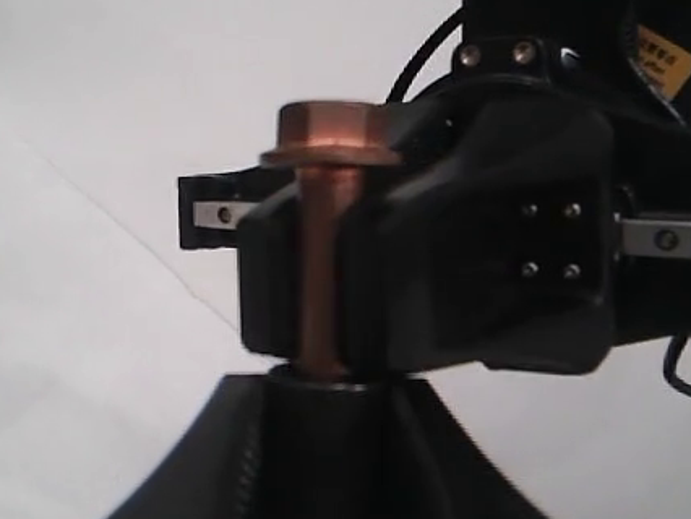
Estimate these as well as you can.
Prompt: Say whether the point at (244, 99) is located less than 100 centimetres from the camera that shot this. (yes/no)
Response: Yes

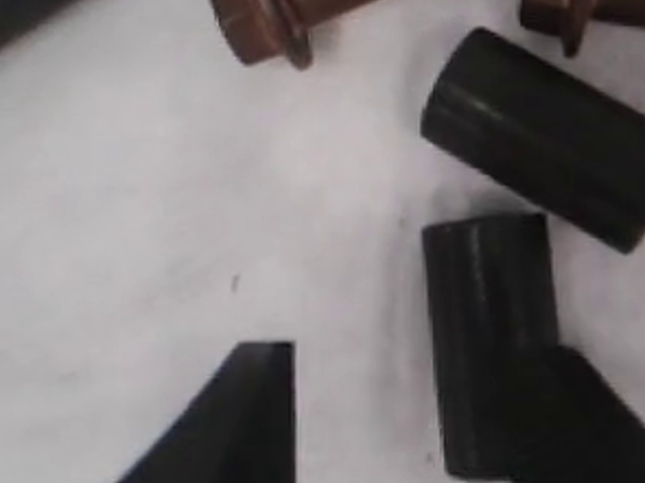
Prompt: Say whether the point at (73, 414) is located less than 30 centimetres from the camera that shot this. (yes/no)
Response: Yes

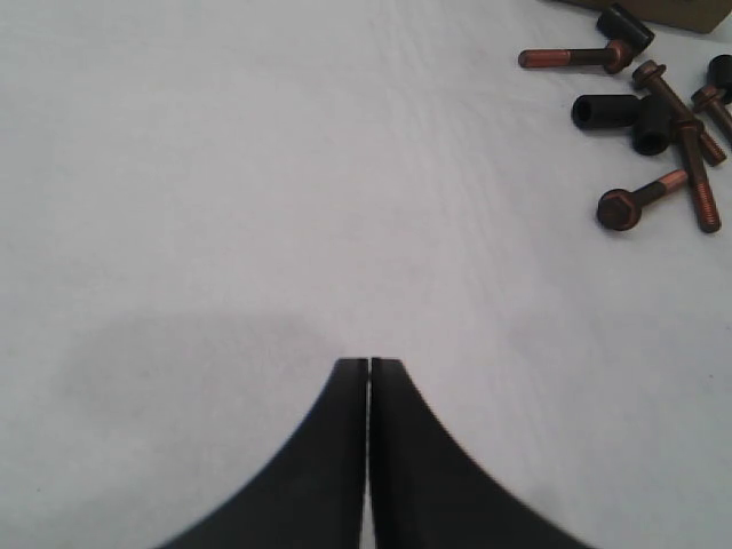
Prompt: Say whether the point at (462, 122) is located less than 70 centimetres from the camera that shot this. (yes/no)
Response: Yes

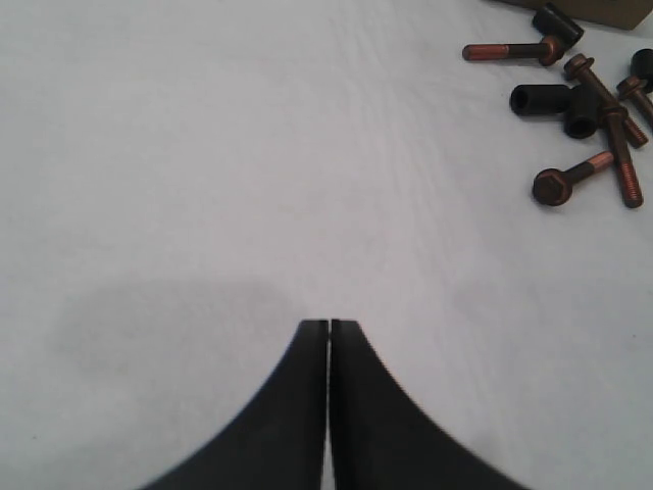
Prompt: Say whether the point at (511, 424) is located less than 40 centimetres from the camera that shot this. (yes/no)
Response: Yes

